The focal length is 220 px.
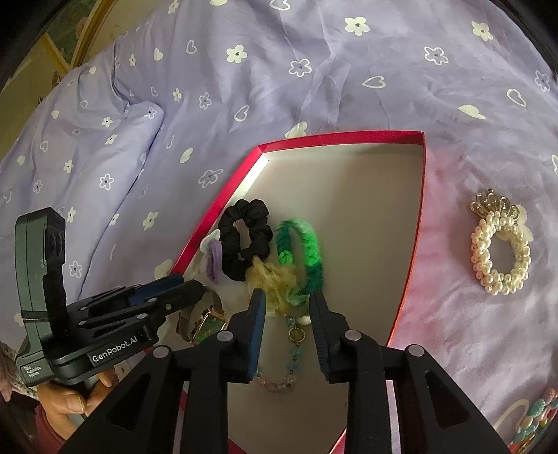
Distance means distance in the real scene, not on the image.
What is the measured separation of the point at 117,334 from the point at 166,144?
0.540m

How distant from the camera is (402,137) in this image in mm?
160

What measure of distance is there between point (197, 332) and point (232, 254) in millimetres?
75

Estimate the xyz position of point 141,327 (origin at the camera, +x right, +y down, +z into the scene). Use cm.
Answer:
(-8.2, 5.0, 9.6)

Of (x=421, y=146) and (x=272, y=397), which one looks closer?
(x=272, y=397)

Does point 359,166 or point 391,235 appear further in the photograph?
point 359,166

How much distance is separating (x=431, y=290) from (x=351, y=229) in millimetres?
77

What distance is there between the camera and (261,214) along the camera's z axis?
205mm

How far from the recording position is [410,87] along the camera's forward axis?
0.638ft

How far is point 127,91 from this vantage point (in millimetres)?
462

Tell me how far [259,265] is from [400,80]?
30.7 cm

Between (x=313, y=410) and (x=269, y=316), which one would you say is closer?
(x=313, y=410)

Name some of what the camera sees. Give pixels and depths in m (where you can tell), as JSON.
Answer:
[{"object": "blurred clip", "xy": [276, 279], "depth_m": 0.151}, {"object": "crown", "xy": [499, 251]}]

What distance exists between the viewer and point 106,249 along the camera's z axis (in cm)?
37.8

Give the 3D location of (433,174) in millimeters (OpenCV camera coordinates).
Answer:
(133, -58, 150)

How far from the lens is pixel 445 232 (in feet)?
0.408

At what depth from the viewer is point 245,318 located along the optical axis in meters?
0.091

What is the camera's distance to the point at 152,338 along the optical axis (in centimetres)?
10.1
